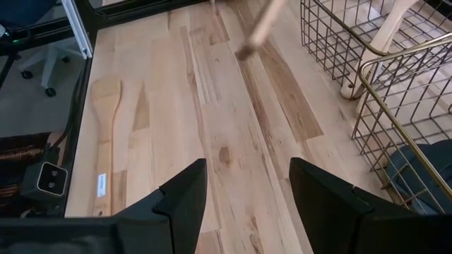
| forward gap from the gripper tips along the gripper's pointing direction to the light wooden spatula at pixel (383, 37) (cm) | 30.5 |
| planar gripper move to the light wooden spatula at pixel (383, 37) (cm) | 24.1 to the right, then 6.3 up |
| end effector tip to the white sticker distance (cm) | 32.7 |
